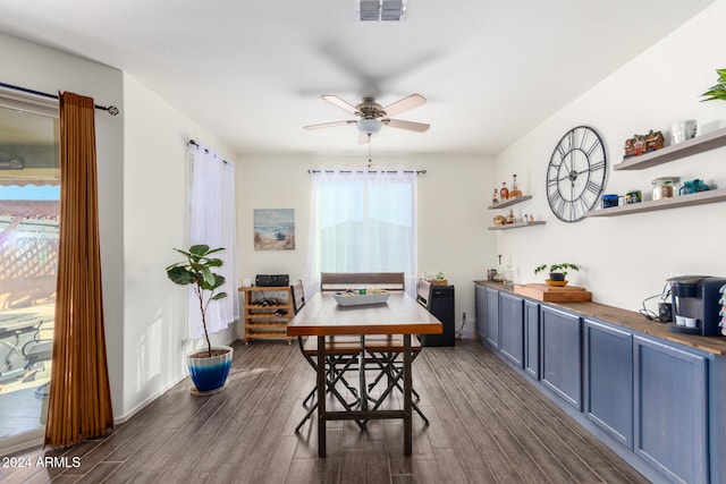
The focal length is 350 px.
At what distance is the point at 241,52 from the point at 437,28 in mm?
1319

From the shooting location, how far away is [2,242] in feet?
7.34

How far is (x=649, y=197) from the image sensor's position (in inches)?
94.4

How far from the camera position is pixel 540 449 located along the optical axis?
223 centimetres

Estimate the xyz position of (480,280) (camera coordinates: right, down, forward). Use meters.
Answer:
(1.68, 0.55, 5.01)

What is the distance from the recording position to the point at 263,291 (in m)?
4.91

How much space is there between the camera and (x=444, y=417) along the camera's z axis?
2.63m

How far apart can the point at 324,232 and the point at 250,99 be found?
2.19 m

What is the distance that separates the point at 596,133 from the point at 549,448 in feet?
7.98

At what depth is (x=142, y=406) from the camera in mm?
2820

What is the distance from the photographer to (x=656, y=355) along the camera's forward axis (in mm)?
1872

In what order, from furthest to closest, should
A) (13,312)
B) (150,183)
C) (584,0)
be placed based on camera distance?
(150,183) → (13,312) → (584,0)

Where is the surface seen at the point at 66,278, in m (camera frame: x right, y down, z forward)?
(-1.93, 0.24, 2.28)

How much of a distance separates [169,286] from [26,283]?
1.03 metres

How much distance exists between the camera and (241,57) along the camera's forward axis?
8.11 feet

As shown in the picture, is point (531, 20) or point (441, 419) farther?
point (441, 419)

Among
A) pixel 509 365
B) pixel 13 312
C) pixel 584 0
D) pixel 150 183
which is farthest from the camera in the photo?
pixel 509 365

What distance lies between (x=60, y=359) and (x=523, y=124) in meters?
4.53

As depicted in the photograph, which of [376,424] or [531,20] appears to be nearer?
[531,20]

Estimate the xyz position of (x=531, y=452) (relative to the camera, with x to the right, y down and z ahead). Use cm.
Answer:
(105, 132, 220)

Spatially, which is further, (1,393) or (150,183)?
(150,183)

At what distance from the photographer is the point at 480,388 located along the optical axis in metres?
3.20

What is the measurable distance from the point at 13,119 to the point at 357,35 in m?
2.32
